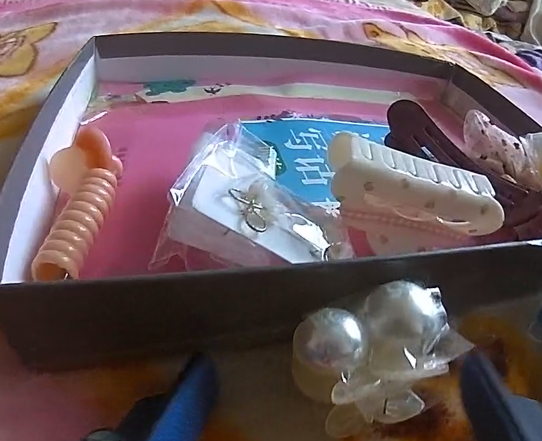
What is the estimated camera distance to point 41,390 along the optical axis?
0.347 ft

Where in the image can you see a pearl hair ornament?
(369, 360)

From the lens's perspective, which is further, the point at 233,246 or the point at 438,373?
the point at 233,246

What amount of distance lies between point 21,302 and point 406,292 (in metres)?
0.105

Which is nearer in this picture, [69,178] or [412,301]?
[412,301]

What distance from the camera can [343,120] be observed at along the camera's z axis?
260 millimetres

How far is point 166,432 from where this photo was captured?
0.264ft

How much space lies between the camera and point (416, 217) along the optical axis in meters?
0.154

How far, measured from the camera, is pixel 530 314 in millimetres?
154

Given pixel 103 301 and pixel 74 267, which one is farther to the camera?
pixel 74 267

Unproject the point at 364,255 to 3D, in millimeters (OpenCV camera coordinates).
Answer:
(39, 14, 167)

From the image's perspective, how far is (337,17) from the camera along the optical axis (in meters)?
0.557

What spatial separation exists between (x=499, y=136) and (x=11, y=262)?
0.824 feet

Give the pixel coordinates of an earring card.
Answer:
(257, 220)

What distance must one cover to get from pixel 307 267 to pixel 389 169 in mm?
63

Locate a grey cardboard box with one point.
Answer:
(202, 313)

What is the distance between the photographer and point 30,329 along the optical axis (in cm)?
9.8

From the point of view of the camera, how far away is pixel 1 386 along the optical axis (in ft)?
0.337

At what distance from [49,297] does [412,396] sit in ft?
0.354

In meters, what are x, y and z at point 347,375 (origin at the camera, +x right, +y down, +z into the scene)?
(0.019, 0.039, 0.097)

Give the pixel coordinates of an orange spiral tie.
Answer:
[77, 220]
